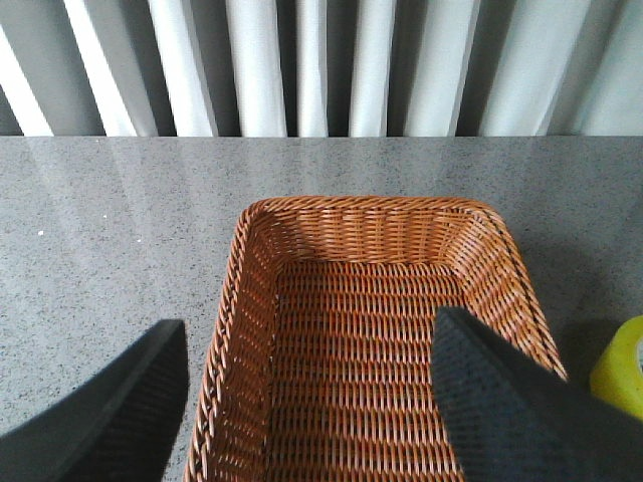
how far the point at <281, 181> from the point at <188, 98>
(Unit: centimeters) Roughly 17.1 centimeters
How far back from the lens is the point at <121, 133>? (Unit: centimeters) Roughly 67.6 centimeters
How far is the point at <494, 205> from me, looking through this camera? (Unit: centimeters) Roughly 56.9 centimeters
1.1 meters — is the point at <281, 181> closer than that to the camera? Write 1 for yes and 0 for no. 1
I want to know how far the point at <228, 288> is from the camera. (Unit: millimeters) Roughly 393 millimeters
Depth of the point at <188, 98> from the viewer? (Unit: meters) Roughly 0.644 meters
